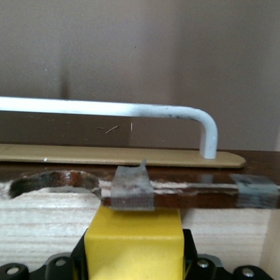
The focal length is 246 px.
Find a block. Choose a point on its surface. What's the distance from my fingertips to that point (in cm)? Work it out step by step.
Where the fingertips would meet: pixel (140, 242), depth ≈ 16.4 cm
Block: pixel (134, 254), depth ≈ 12.3 cm
Ahead = object depth - fingertip depth = 12.3 - 16.4 = -4.1 cm
Right of the fingertips ≈ 0.0 cm
Down from the fingertips ≈ -0.9 cm
Total distance = sqrt(ahead^2 + right^2 + down^2) = sqrt((-4.1)^2 + 0.0^2 + (-0.9)^2) = 4.2 cm
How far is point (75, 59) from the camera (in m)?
0.267
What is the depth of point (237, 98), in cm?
29.3
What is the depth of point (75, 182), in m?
0.127
